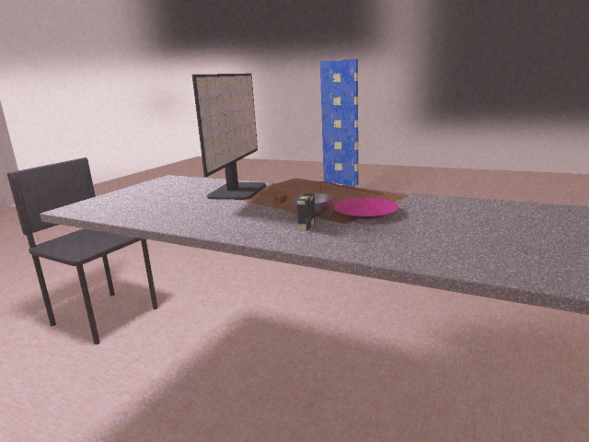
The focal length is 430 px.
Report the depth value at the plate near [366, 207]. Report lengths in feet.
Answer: The camera is 4.4 feet from the plate near [366, 207].
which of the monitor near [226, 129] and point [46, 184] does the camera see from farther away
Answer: That's point [46, 184].
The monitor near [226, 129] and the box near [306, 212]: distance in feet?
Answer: I'd say 1.7 feet.
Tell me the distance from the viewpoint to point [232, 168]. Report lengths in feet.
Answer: Roughly 5.2 feet.
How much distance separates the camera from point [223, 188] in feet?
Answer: About 5.4 feet.
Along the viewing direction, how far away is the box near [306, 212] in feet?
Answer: Depth: 3.8 feet.
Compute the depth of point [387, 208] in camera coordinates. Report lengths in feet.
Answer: I'd estimate 4.3 feet.
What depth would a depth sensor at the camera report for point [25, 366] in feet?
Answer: Estimated at 6.6 feet.
